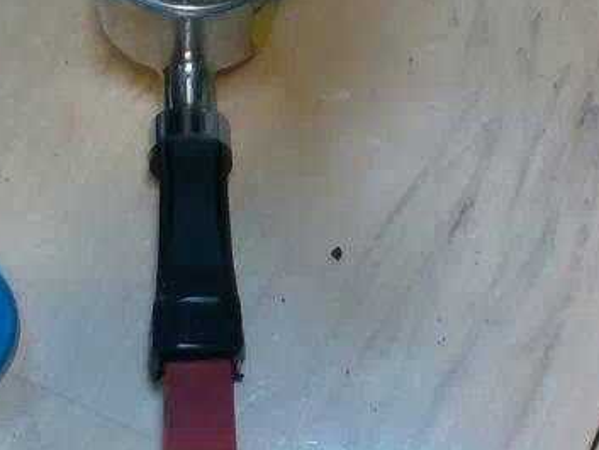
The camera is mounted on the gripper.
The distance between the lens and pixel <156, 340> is 29.0 centimetres.
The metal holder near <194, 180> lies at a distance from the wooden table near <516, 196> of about 10.4 centimetres.
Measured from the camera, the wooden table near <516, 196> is 33.5 centimetres away.
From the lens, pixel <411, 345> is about 31.4 centimetres away.
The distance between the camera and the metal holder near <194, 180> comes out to 31.0 centimetres.
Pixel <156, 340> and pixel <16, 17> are 14.0 centimetres apart.
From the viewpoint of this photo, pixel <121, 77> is 35.3 centimetres away.
